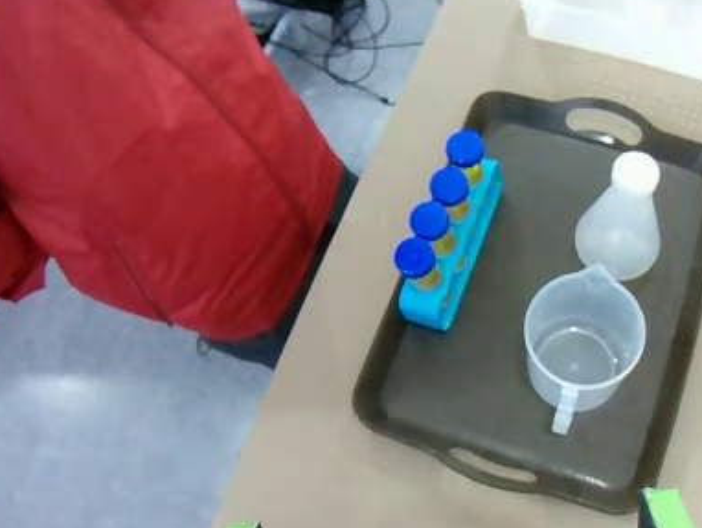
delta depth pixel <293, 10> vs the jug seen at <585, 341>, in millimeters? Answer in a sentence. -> It's 1512 mm deeper.
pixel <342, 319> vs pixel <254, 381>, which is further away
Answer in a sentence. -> It would be pixel <254, 381>.
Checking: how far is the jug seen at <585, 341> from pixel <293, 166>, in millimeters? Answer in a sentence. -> They're about 358 mm apart.
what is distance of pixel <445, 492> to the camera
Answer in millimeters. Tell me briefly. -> Somewhere near 580 mm.
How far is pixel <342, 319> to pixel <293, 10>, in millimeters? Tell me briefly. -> Around 1708 mm, point to point.
